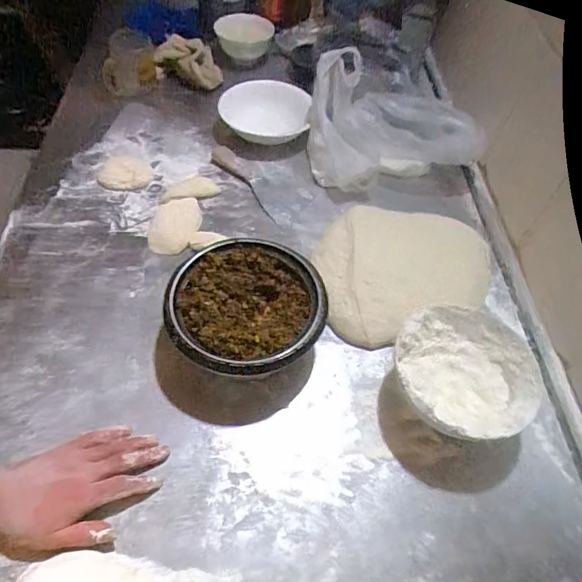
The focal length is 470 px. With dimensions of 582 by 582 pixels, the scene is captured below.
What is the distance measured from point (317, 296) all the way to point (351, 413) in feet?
0.495

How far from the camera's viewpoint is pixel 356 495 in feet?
1.726

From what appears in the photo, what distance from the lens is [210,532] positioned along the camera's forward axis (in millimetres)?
493

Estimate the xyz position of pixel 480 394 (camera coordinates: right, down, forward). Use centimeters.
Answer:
(23.2, 12.6, 57.3)

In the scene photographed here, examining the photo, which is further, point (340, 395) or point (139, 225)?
point (139, 225)

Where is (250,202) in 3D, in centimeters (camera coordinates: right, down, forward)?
(-6.8, -14.7, 78.0)

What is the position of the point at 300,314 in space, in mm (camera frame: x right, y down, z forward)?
(11, 29, 577)

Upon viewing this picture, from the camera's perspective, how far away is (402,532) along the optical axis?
505 mm

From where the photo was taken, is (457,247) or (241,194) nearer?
(457,247)

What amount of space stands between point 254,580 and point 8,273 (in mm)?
529

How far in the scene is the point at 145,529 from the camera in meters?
0.487

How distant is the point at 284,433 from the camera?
1.850ft

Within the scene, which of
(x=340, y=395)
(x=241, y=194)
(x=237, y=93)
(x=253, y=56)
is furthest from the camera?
(x=253, y=56)

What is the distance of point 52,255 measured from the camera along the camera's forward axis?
0.701 m

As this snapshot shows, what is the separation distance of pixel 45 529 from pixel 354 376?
0.376 m

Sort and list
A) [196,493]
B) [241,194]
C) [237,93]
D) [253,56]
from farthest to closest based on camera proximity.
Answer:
[253,56] > [237,93] > [241,194] > [196,493]

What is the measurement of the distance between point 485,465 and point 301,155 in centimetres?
59.5

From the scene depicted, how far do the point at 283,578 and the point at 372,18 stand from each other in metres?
0.884

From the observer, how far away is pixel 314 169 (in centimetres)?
79.9

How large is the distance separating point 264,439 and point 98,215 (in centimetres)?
45.7

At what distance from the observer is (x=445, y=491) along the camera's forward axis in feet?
1.749

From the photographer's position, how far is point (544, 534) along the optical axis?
1.706 feet

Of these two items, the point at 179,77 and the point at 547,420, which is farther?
the point at 179,77
